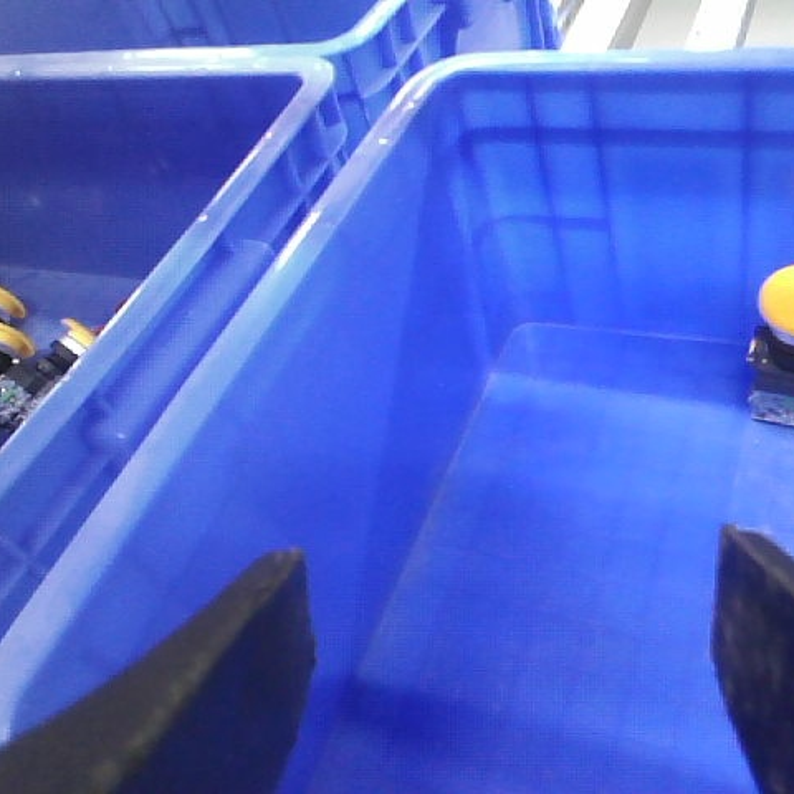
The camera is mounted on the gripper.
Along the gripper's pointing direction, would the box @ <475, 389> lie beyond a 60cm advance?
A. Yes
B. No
B.

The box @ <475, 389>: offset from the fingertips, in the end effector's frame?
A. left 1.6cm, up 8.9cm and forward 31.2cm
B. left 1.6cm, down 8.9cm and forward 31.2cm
B.

